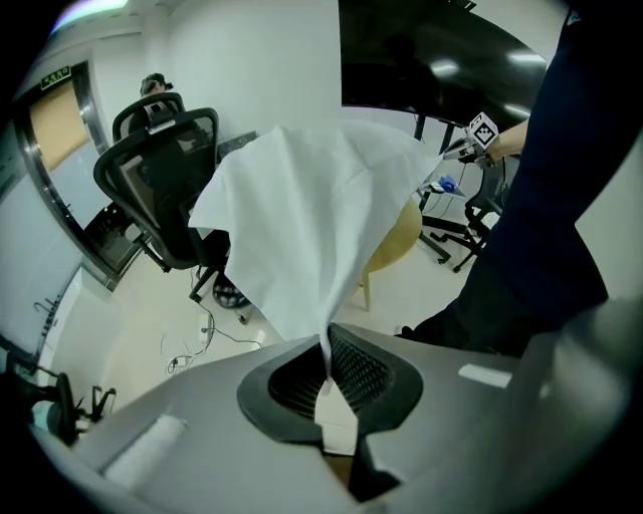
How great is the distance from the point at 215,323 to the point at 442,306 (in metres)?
1.624

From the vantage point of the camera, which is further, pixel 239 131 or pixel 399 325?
pixel 239 131

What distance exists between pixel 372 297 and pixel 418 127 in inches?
45.54

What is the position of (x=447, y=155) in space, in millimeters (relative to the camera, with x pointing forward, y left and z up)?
(357, -402, 318)

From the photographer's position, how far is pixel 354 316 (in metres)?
0.930

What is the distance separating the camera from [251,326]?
2.823ft

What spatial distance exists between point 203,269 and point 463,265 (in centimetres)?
226.1

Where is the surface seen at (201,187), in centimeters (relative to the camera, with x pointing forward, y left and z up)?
(57.5, 58.2, 31.5)

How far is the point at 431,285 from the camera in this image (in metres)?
1.027

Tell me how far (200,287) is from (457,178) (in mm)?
2356

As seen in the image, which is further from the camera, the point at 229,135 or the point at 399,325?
the point at 229,135

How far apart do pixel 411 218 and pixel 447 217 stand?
149.6 cm

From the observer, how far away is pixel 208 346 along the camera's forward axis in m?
0.759

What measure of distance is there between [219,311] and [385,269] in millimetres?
1275

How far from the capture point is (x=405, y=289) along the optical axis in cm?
102.4

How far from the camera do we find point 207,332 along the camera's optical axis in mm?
797

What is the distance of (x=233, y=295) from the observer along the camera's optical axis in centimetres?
77.2

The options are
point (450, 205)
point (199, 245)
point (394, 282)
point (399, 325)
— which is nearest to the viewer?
point (199, 245)

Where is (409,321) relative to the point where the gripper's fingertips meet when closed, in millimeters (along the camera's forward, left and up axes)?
(771, -564, -407)

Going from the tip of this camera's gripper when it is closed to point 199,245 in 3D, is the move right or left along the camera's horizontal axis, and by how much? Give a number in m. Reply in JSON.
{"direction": "left", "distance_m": 0.598}

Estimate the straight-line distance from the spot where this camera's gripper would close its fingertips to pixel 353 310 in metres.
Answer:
0.924

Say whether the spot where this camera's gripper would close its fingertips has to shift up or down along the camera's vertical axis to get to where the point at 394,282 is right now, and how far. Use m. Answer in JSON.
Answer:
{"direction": "down", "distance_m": 0.169}

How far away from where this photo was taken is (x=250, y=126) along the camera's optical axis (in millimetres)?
1121

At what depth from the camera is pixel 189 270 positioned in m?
1.118

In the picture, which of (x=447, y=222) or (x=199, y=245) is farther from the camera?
(x=447, y=222)

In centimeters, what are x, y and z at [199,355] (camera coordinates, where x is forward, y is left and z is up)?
(71.2, 81.3, -67.7)

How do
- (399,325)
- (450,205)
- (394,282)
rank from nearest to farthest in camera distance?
(399,325) < (394,282) < (450,205)
